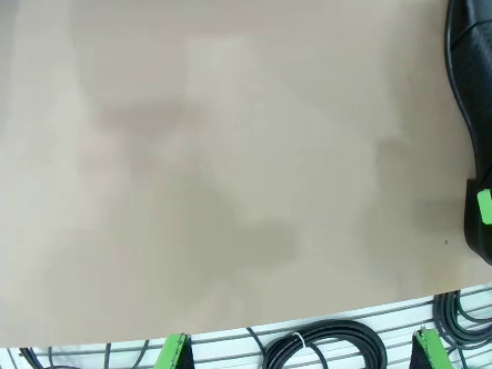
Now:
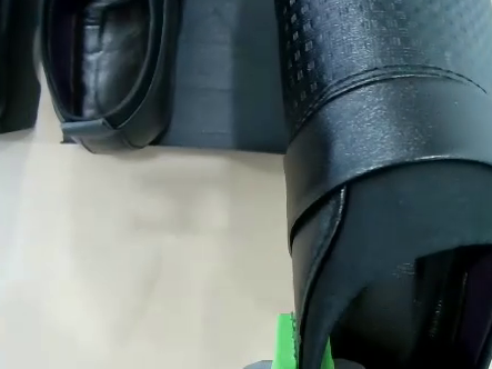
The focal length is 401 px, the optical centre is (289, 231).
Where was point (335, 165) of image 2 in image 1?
moved
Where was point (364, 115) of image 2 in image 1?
moved
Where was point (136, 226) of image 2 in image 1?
[154, 37]
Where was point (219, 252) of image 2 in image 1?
[253, 48]
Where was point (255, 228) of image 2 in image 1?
[289, 18]
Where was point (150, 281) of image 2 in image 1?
[178, 94]
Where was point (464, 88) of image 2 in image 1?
moved
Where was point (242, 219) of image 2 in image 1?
[273, 11]
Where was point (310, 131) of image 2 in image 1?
on the gripper
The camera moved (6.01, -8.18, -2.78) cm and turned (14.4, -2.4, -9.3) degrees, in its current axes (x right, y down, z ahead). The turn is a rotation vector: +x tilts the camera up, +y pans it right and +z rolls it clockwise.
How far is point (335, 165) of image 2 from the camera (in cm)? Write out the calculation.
Same point in image 1: it moved, so can't triangulate
Depth ≈ 9.4 cm
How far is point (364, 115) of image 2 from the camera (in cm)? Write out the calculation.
Same point in image 1: it moved, so can't triangulate
Depth ≈ 9.5 cm
